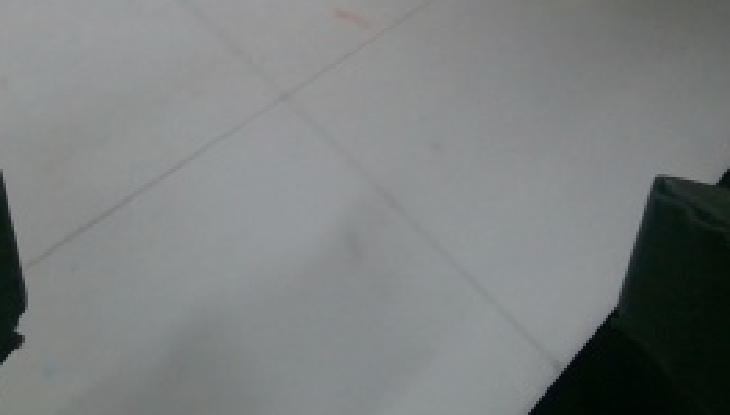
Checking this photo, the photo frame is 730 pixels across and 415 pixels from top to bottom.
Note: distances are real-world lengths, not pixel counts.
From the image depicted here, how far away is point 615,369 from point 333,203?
0.087 metres

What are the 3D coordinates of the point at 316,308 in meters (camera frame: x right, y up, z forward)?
(-0.013, -0.026, 0.151)

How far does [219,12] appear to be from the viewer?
188 millimetres

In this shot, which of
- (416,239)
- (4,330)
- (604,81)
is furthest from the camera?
(604,81)

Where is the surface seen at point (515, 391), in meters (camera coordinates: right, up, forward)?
(0.038, -0.047, 0.156)

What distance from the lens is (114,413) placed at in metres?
0.124

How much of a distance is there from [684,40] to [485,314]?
150 millimetres

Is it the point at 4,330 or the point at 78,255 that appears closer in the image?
the point at 4,330

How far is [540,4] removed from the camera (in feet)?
0.764

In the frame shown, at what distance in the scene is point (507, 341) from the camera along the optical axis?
0.532 feet

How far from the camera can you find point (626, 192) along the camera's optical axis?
0.658ft

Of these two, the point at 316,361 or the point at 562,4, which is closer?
the point at 316,361

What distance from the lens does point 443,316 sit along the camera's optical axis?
160 mm

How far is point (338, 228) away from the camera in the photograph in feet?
0.538

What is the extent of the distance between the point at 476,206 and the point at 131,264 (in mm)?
99

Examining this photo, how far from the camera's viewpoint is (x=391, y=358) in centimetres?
15.0

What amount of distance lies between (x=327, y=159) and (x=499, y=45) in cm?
8.1

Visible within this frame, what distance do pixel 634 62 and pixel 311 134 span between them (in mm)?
128

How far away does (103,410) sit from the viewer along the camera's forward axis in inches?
4.86

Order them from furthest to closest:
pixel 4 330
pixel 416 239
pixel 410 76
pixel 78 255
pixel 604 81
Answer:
1. pixel 604 81
2. pixel 410 76
3. pixel 416 239
4. pixel 78 255
5. pixel 4 330

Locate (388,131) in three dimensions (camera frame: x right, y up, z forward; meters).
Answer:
(0.006, 0.023, 0.185)

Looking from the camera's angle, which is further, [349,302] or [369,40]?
[369,40]

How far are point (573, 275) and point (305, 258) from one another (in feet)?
0.256
